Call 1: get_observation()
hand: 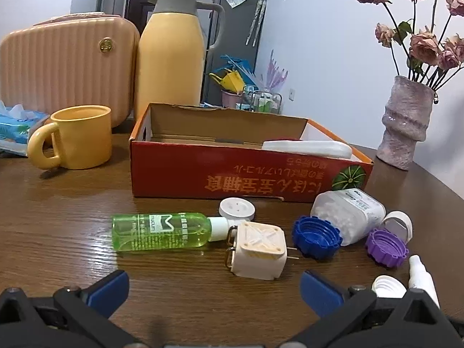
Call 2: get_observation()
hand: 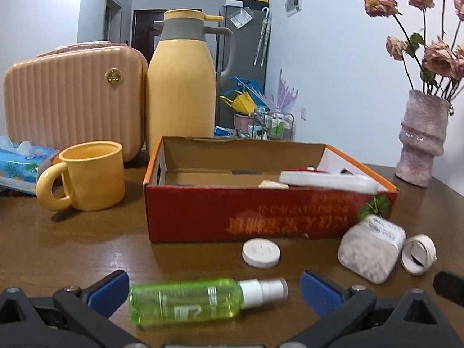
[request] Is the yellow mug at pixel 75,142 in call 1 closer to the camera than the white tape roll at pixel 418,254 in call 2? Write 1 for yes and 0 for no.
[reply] 0
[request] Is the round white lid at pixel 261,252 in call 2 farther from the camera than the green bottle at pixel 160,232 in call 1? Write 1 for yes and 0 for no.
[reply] 1
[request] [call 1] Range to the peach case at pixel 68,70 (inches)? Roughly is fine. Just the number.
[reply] 16
